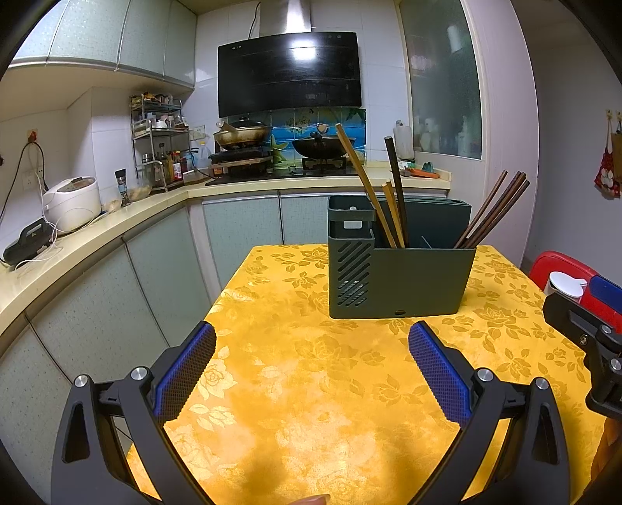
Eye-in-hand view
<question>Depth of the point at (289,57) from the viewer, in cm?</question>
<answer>100.9</answer>
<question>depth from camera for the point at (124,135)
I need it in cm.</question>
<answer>84.4</answer>
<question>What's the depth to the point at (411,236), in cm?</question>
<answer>31.6</answer>
